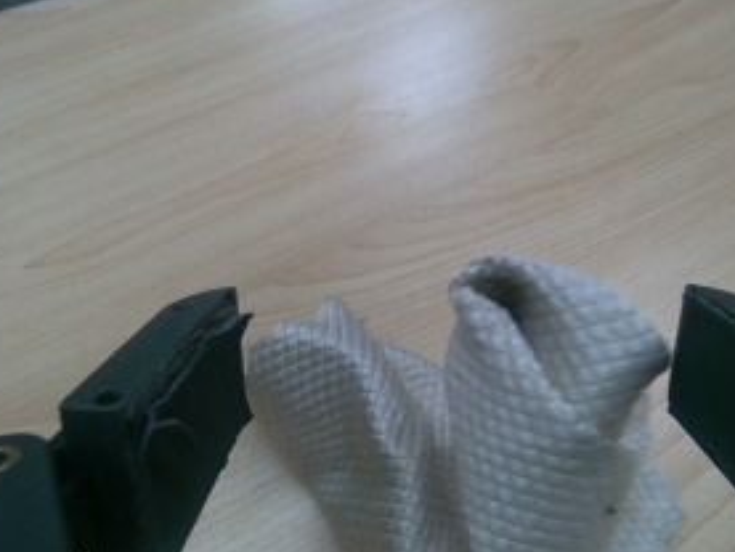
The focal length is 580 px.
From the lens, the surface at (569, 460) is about 9.3 cm away.
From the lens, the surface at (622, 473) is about 9.5 cm away.
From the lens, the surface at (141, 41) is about 29.2 cm away.
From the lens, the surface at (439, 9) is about 29.8 cm away.
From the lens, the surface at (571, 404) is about 9.3 cm away.
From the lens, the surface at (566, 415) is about 9.2 cm away.
